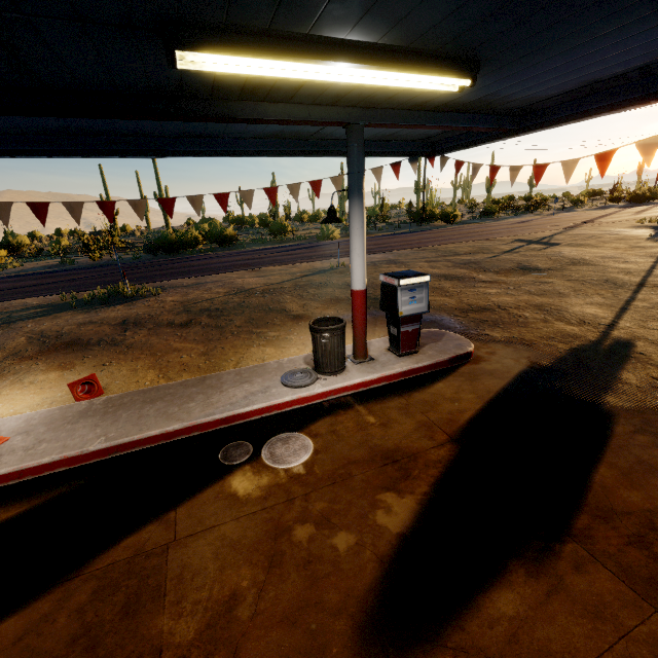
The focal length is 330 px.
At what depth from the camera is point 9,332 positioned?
29.8 feet

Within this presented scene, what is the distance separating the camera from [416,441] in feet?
14.2

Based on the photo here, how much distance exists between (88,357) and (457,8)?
8.55 m

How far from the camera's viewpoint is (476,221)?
33438mm

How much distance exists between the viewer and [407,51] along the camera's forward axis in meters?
3.13

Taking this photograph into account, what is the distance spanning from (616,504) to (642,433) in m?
1.48

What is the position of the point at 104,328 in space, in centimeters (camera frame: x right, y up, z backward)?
(-616, 1, -902)

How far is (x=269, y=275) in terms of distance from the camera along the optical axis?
14133mm

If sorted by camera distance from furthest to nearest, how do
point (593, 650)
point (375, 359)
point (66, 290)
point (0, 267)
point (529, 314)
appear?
point (0, 267) → point (66, 290) → point (529, 314) → point (375, 359) → point (593, 650)

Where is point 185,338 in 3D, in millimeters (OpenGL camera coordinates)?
(-3569, -243, -8188)

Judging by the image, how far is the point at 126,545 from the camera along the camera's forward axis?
317 cm

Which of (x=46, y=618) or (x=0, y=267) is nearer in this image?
(x=46, y=618)

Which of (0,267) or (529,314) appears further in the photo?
(0,267)

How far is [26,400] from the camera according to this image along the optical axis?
583cm

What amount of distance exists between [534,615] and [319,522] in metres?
1.84

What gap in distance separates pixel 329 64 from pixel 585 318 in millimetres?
8326

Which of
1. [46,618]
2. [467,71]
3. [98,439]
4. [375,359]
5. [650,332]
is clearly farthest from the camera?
[650,332]

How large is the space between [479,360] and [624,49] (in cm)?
462

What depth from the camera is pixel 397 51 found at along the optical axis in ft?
10.2

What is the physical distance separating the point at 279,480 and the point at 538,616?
2573mm

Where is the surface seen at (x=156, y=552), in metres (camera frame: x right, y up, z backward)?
(-1.62, -2.10, -3.09)

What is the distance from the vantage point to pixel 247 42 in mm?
2643

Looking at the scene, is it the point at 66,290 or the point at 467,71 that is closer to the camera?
the point at 467,71
